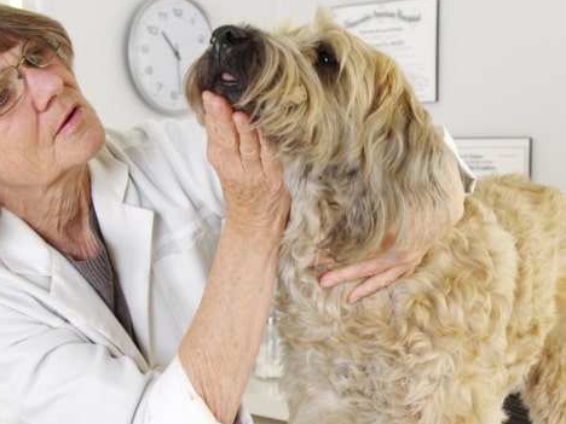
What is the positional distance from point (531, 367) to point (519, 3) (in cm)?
160

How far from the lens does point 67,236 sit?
1.57 meters

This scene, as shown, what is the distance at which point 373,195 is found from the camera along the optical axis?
130cm

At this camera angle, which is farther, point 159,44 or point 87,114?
point 159,44

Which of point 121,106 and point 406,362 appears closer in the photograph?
point 406,362

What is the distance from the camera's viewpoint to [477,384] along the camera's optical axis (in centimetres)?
133

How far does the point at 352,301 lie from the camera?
1.31m

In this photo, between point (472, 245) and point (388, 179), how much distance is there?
208mm

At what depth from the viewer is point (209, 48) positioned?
4.02ft

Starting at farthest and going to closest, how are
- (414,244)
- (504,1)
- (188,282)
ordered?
(504,1), (188,282), (414,244)

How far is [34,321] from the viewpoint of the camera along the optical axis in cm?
133

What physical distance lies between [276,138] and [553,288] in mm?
753

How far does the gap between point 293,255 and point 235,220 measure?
0.43 feet

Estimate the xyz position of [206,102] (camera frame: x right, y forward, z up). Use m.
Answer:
(-0.11, 1.20, 0.16)

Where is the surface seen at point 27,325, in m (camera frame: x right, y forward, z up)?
(-0.41, 1.32, -0.18)

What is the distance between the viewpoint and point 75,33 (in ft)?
10.3

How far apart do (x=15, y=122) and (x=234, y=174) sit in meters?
0.39

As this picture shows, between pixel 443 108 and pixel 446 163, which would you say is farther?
pixel 443 108

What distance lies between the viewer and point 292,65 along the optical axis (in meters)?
1.23

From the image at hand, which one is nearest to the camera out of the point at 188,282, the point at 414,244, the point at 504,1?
the point at 414,244

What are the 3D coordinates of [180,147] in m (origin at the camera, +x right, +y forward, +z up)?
(-0.20, 1.65, 0.13)

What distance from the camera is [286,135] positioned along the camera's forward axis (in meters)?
1.25

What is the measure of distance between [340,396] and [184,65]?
8.07ft
